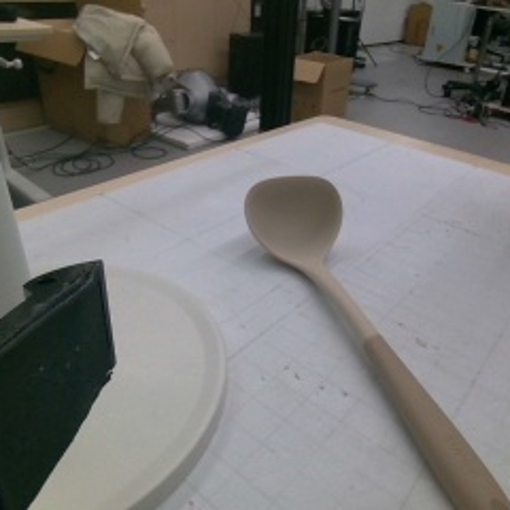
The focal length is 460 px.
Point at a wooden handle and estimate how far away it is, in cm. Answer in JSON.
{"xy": [464, 477], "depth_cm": 21.6}
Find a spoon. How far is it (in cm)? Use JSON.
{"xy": [292, 205], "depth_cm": 38.7}
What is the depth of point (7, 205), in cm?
20.1
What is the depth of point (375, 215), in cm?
47.0
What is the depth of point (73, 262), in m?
0.368
